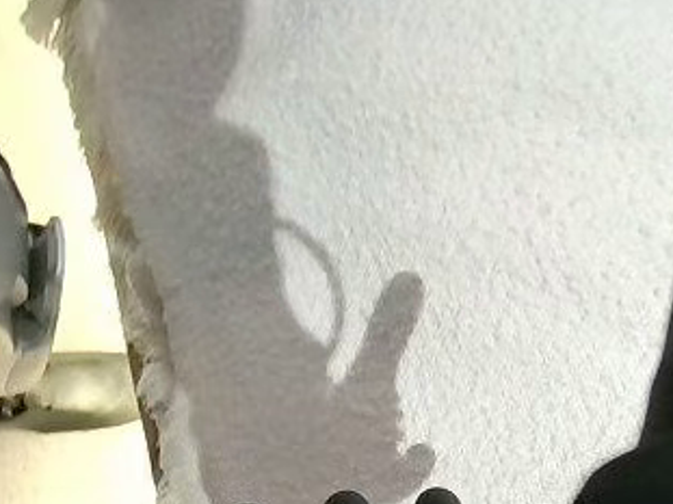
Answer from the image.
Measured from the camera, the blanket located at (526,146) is 11.5 in away.
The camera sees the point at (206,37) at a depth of 14.2 in.
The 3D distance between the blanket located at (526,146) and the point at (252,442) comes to 7.3 in.
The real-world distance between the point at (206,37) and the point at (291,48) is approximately 1.9 in.
